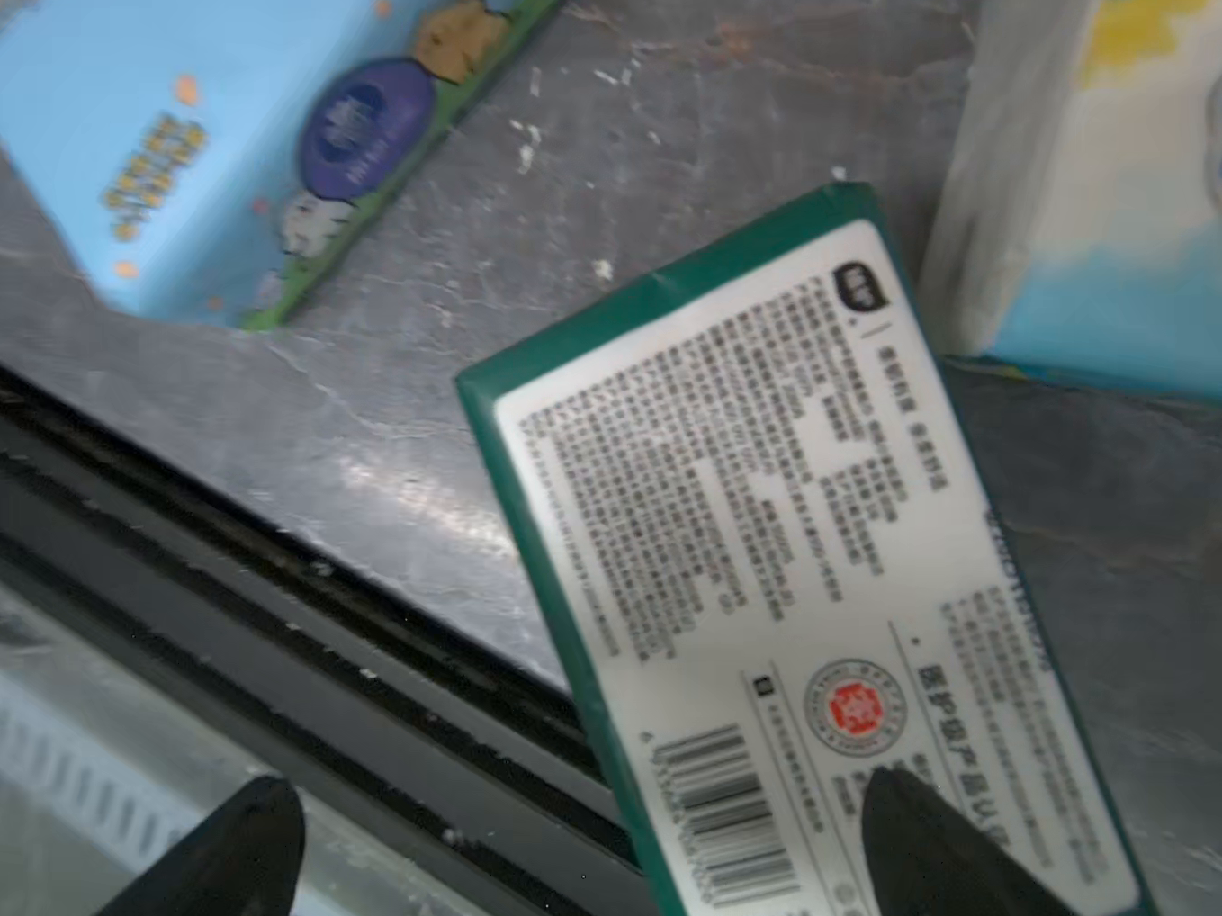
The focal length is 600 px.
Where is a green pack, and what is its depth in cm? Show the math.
Location: (764, 542)
Edges: (585, 725), (1010, 557)
Span in pixels = sqrt((1010 - 585)^2 + (725 - 557)^2) = 457 px
Actual span: about 8.5 cm
Distance = focal length * actual span / span in pixels = 600 * 8.5 / 457 = 11.2 cm
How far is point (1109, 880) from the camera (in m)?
0.107
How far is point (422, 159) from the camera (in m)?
0.186
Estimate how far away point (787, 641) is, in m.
0.115
